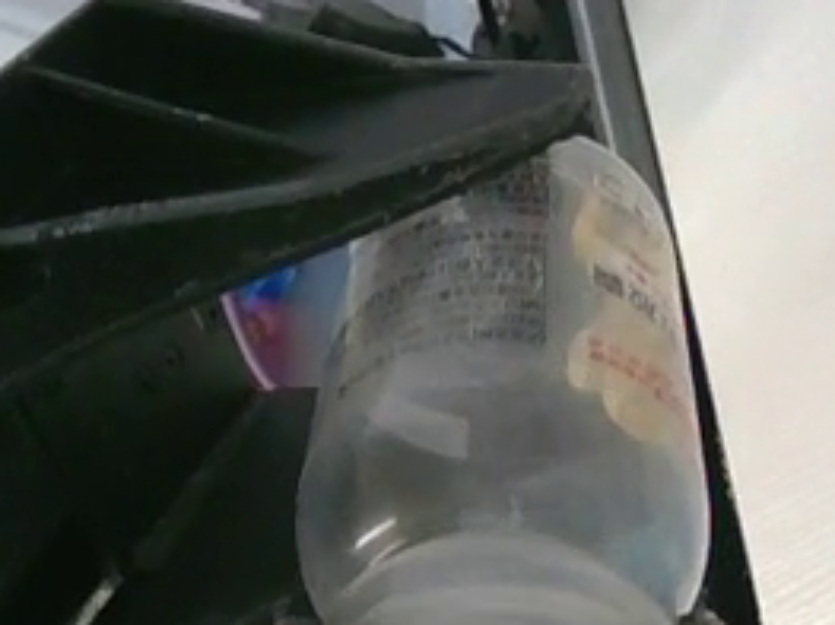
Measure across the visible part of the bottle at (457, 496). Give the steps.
Physical size ~ 4.8 cm
Endpoints: (300, 496), (706, 496)
Apparent size = 706 - 300 = 406 px
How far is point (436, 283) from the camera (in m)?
0.15
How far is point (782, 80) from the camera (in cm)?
43.3
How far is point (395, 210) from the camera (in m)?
0.16
